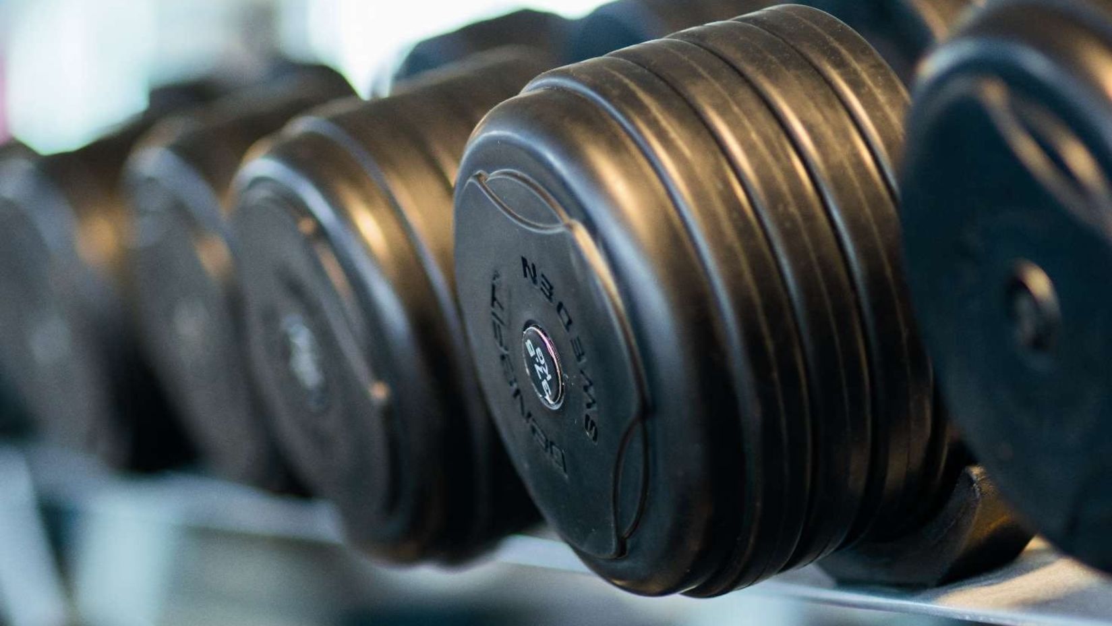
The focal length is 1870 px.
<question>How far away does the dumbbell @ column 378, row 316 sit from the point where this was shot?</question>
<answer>The camera is 0.837 m from the dumbbell @ column 378, row 316.</answer>
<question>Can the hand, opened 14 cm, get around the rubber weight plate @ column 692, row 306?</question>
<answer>No</answer>
